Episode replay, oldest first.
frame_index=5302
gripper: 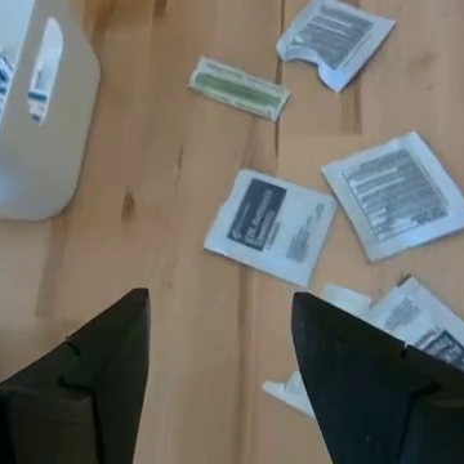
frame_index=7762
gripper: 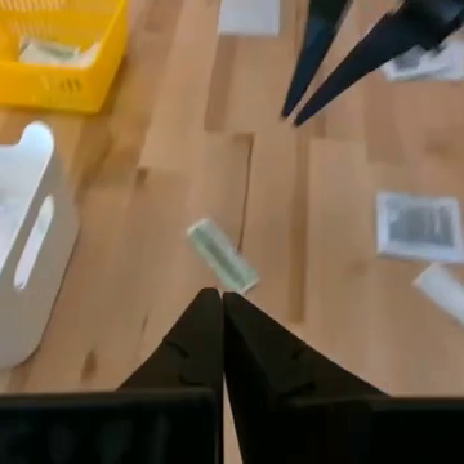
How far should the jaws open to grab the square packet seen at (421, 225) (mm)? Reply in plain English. I'd say 57 millimeters.
